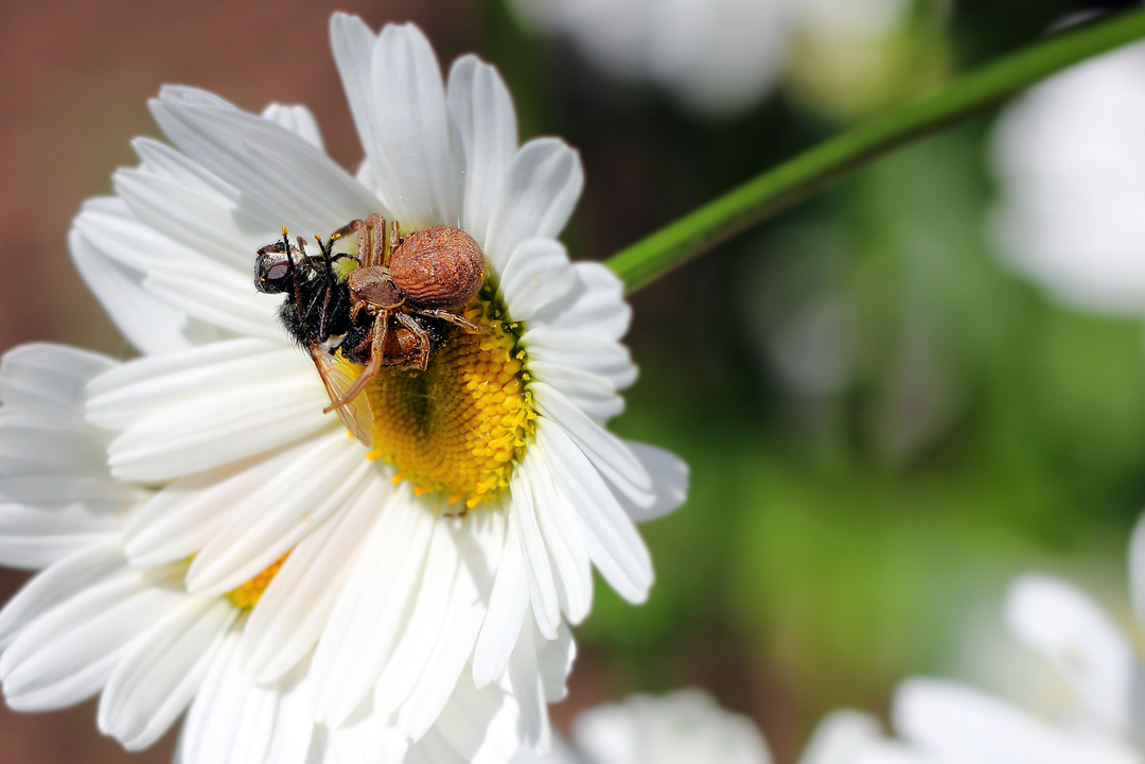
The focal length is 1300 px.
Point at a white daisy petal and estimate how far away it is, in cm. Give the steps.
Location: (369, 610)
Edge pixels: (323, 721), (412, 503)
Span in pixels = √((412 - 323)² + (721 - 503)²) = 235 px
Actual span ≈ 1.5 cm
Depth = focal length × actual span / span in pixels = 1300 × 1.5 / 235 = 8.3 cm
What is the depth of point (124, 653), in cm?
8.1
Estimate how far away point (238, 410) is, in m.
0.081
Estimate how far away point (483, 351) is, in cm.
7.7
